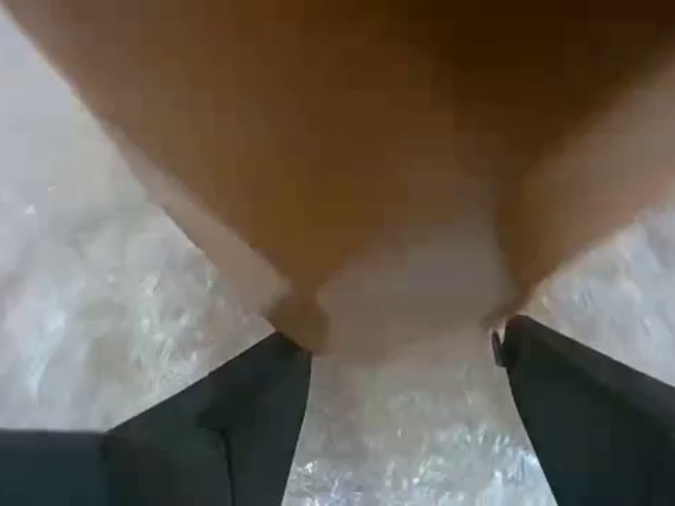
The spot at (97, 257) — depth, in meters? 0.126 m
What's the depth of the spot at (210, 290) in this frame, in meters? 0.126 m
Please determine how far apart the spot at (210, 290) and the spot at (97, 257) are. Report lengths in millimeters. 31 mm
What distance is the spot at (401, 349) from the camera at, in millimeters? 125 mm
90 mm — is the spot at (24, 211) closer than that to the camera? No
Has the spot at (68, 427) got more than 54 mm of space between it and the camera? Yes
